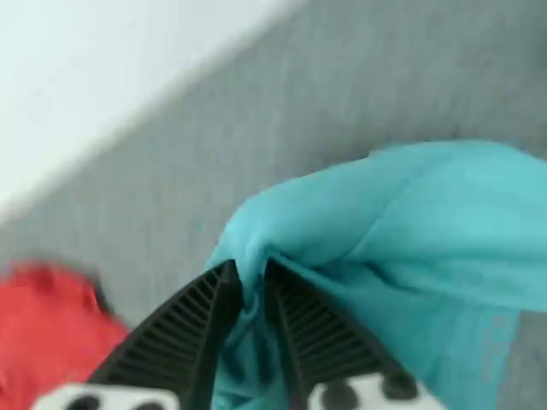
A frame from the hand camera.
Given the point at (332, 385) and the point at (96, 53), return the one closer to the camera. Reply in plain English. When the point at (332, 385) and the point at (96, 53) are compared by distance to the camera, the closer is the point at (332, 385).
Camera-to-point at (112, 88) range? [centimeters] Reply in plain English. The distance from the camera to the point at (112, 88) is 40.4 cm.
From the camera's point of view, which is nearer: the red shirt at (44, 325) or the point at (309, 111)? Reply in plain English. Depth-wise, of the red shirt at (44, 325) and the point at (309, 111), the nearer is the red shirt at (44, 325).
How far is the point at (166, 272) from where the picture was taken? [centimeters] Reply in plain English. Seen from the camera, the point at (166, 272) lies at a depth of 35.8 cm.
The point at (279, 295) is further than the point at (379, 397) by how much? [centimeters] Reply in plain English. The depth gap between the point at (379, 397) and the farther point at (279, 295) is 4.1 cm.
